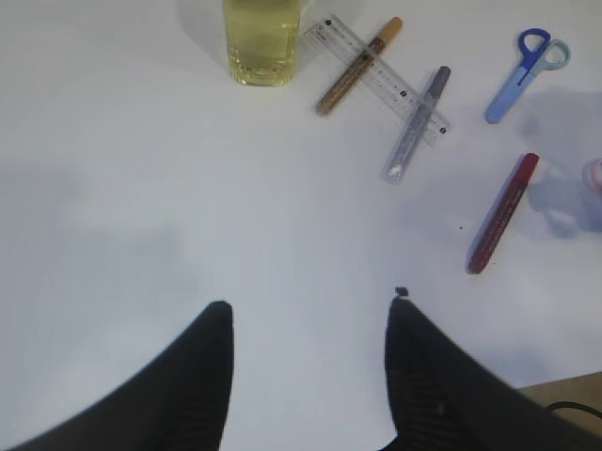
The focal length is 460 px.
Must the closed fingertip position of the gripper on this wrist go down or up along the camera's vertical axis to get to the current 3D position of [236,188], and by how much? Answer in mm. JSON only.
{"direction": "up", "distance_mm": 51}

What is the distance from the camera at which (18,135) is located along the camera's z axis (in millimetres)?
401

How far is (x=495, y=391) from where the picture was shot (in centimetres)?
7.7

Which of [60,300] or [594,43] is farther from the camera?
[594,43]

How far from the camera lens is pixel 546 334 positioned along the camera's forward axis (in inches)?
15.57

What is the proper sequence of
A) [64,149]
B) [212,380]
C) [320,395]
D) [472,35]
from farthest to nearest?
[472,35] → [64,149] → [320,395] → [212,380]

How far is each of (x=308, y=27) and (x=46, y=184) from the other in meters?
0.278

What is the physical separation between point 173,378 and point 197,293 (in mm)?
305

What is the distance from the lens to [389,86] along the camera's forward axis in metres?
0.444

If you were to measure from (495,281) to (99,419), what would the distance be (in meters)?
0.390

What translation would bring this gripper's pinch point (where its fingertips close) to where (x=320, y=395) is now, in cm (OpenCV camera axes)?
(1.2, 11.4, 24.5)

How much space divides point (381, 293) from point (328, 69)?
8.50 inches

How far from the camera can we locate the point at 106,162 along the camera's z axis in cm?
40.1

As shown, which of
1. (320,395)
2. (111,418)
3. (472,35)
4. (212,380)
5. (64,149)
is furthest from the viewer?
(472,35)

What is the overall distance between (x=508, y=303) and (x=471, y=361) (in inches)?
13.64

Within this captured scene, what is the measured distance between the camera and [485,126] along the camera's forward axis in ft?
1.456

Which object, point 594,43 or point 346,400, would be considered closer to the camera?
point 346,400

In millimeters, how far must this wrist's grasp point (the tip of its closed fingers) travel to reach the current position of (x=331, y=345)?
268

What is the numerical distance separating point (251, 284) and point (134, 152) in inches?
6.08

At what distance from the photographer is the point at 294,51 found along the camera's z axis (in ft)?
1.322

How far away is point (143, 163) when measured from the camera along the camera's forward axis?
15.89 inches

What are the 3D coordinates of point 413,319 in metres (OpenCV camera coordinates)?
(0.025, 0.025, 0.104)

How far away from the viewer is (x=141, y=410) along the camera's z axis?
0.235ft

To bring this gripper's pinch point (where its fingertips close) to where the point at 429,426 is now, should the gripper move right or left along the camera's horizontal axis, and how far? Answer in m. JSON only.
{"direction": "right", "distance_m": 0.021}

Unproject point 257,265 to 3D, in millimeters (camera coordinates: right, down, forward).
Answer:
(-37, 46, 388)

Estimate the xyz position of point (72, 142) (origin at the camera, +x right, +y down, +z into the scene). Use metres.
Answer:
(-0.198, -0.059, 0.403)

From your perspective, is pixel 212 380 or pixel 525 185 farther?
pixel 525 185
